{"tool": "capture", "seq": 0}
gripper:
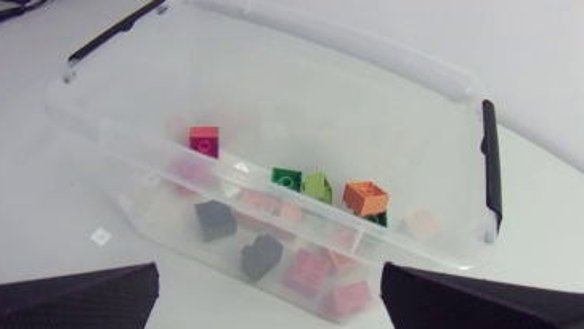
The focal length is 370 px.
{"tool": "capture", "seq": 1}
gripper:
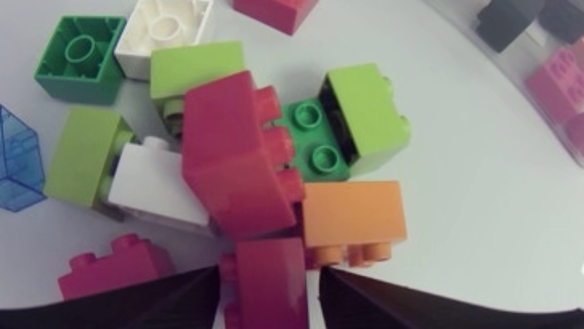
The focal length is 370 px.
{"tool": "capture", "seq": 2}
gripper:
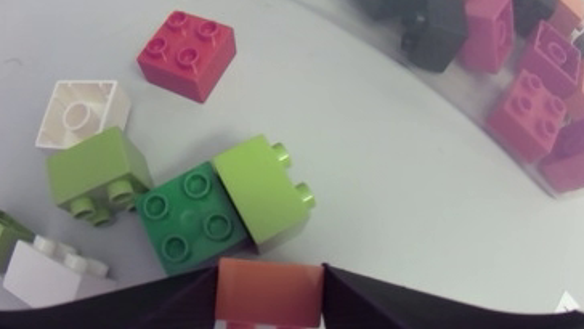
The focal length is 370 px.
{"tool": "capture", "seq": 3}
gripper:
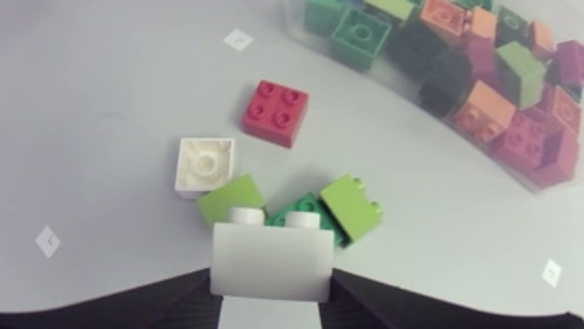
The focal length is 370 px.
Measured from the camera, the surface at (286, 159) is 22.5 centimetres away.
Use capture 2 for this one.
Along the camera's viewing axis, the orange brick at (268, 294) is 9.8 centimetres out.
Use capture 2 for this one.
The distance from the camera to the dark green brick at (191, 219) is 11.9 centimetres.
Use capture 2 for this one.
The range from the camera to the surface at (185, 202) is 12.1 centimetres.
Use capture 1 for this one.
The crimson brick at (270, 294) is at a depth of 9.3 centimetres.
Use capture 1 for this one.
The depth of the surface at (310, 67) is 15.5 centimetres.
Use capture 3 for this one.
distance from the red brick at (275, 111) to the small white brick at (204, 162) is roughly 5.1 centimetres
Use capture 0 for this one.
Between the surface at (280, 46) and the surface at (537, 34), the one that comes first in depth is the surface at (280, 46).
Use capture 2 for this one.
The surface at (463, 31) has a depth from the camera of 12.1 centimetres.
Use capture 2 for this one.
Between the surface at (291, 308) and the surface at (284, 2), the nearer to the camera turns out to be the surface at (291, 308).
